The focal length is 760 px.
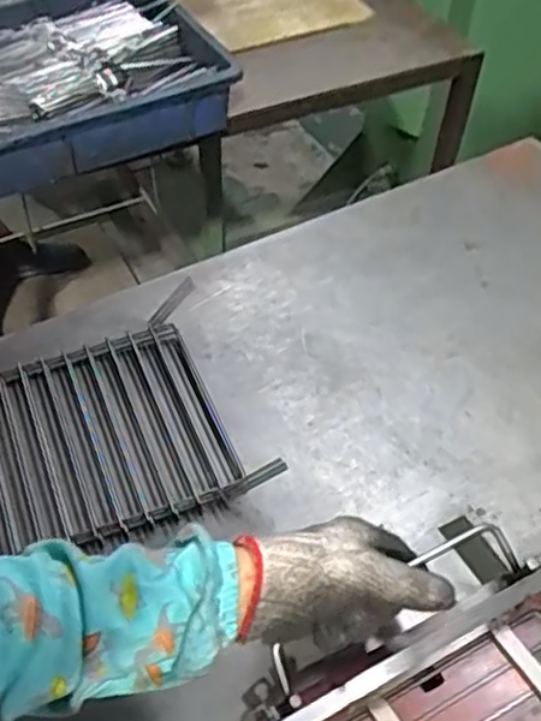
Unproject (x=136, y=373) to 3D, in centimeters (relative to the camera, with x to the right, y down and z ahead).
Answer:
(-12.4, 1.3, 69.1)

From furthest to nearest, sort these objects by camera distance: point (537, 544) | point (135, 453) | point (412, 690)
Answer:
point (135, 453) > point (537, 544) > point (412, 690)

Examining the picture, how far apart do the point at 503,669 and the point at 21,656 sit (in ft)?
1.008

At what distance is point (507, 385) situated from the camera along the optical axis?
673 millimetres

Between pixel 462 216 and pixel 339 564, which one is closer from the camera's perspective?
pixel 339 564

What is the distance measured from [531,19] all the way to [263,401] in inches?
56.11

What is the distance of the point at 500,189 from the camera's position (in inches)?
34.87

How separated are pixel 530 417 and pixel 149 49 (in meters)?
0.646

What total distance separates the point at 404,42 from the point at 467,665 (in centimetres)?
86.7

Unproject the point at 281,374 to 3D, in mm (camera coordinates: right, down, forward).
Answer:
(9, 14, 680)

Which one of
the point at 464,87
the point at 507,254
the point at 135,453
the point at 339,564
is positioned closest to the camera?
the point at 339,564

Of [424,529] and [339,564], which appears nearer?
[339,564]

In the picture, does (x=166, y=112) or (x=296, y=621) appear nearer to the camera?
(x=296, y=621)

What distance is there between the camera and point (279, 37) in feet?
3.764

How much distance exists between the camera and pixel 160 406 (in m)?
0.678

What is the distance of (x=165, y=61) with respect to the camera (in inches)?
37.64

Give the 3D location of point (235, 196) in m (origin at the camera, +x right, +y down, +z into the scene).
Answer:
(-0.119, -0.508, 2.468)

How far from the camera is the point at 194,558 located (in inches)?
16.64

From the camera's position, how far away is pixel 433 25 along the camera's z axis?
1.090 m

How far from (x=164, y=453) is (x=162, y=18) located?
60.0 cm

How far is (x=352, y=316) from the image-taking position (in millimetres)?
723

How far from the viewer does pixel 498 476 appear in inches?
24.18

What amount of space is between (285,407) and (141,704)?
0.278 m
